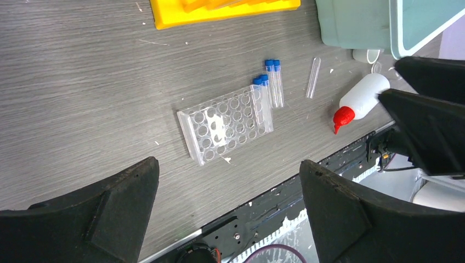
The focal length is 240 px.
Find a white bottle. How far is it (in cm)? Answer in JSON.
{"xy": [357, 102], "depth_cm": 47.4}
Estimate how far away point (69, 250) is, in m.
0.067
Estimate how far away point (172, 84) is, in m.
0.312
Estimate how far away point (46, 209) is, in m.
0.066
